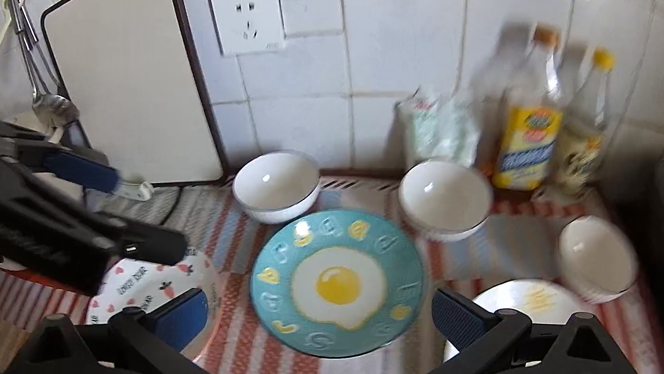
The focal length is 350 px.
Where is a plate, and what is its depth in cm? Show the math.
Position in the image: (338, 283)
Endpoints: (250, 283), (424, 283)
Apparent size = 424 - 250 = 174 px
Physical size: about 19.5 cm
Distance from the camera = focal length * physical size / apparent size = 350 * 19.5 / 174 = 39.2 cm
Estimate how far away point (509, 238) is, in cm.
42.9
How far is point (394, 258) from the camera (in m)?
0.414
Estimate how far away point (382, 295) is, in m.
0.393
